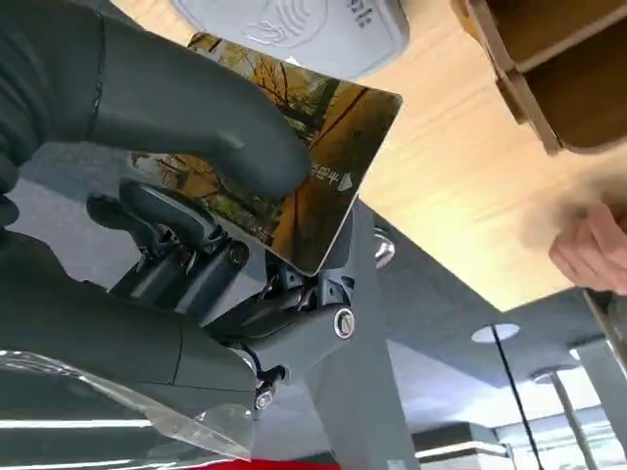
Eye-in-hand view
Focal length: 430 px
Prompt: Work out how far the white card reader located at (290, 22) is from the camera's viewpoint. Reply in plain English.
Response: Its depth is about 19.9 centimetres.

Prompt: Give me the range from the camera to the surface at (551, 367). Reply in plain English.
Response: The depth is 326.5 centimetres.

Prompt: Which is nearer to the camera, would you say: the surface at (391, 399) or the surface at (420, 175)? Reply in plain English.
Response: The nearer one is the surface at (420, 175).

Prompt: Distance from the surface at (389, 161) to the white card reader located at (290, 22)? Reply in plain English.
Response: The distance is about 14.1 centimetres.

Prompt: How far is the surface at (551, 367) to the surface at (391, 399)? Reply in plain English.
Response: Best guess: 282.4 centimetres.

